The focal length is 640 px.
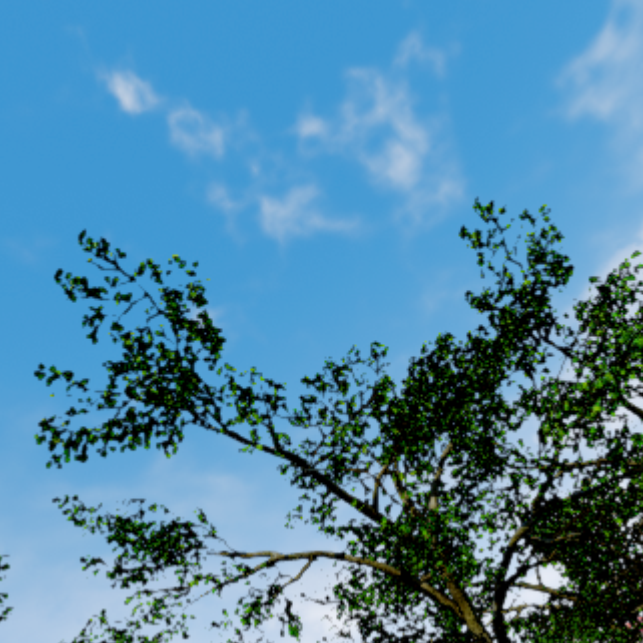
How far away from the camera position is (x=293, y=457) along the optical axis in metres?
14.3

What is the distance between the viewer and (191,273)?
11627 mm

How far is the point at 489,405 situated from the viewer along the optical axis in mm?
15389

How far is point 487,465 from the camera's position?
18.8m
